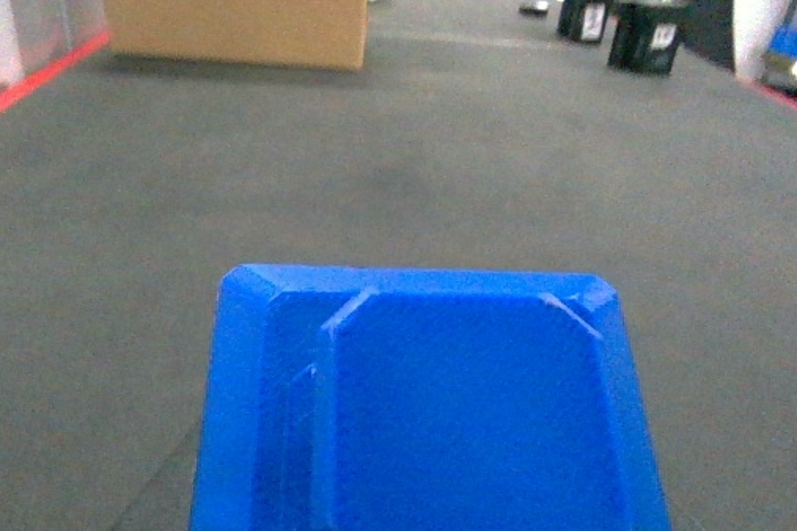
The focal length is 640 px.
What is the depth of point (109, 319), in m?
0.477
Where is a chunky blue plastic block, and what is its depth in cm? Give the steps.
Position in the image: (426, 459)
Edge pixels: (202, 448), (650, 448)
Apparent size = 650 - 202 = 448 px
Physical size ~ 4.6 cm
Distance = focal length * physical size / apparent size = 640 * 4.6 / 448 = 6.6 cm
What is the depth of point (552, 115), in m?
0.989
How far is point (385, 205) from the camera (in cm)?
67.6
